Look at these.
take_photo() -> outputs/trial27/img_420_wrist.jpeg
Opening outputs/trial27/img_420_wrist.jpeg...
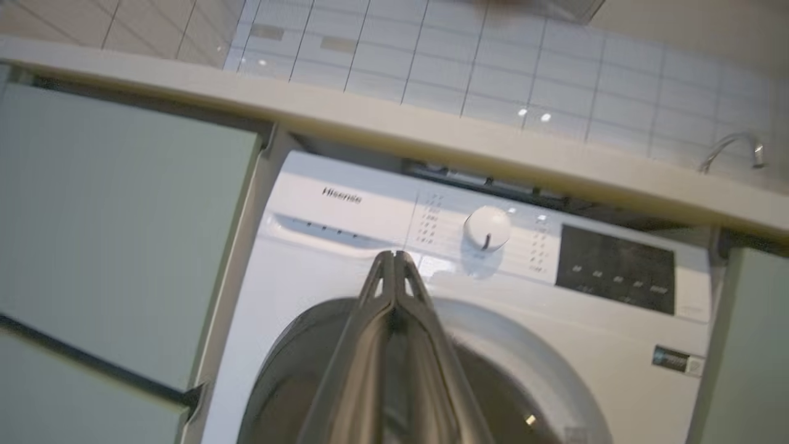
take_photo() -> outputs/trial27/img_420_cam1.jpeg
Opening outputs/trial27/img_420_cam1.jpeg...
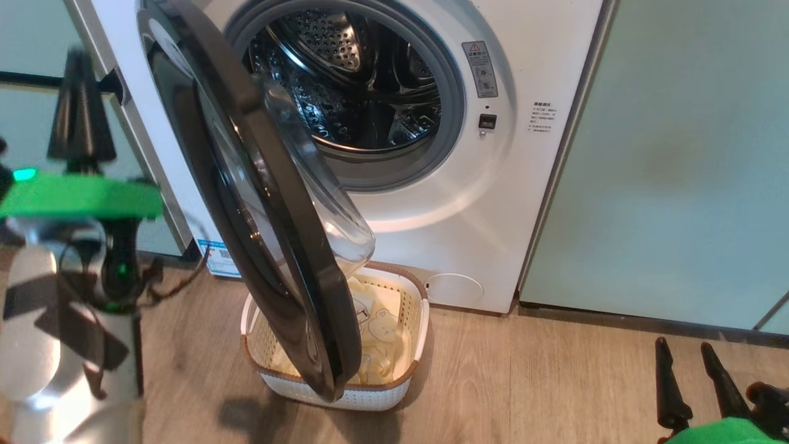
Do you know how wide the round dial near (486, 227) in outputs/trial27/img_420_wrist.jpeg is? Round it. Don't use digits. Five centimetres
